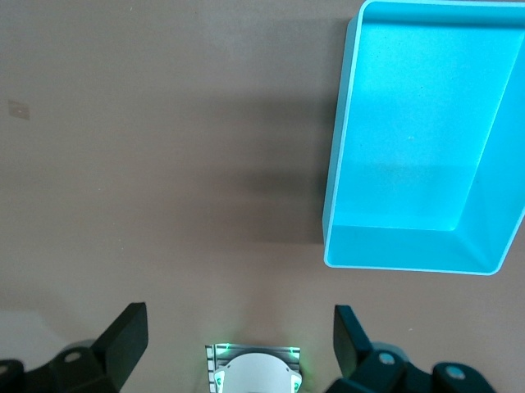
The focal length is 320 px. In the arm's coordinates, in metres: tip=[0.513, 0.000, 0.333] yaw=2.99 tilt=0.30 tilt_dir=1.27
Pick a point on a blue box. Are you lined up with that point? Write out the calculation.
Blue box: at (425, 187)
Spot straight below the gripper: (264, 147)
Gap right in the image: about 0.246 m
Gap up in the image: about -0.064 m
Image right, in the arm's axes = (cos(yaw), sin(yaw)) = (cos(2.99), sin(2.99)) = (-0.989, 0.151)
Image up, in the arm's axes = (-sin(yaw), cos(yaw)) = (-0.151, -0.989)
Move = gap right * image right + gap up * image up = 0.246 * (-0.989, 0.151) + (-0.064) * (-0.151, -0.989) = (-0.234, 0.100) m
Target = tip + move = (0.513, 0.000) + (-0.234, 0.100) = (0.279, 0.100) m
Length of the move = sqrt((-0.234)^2 + 0.100^2) = 0.254 m
Lined up (within 0.02 m)? 0.254 >= 0.02, so no
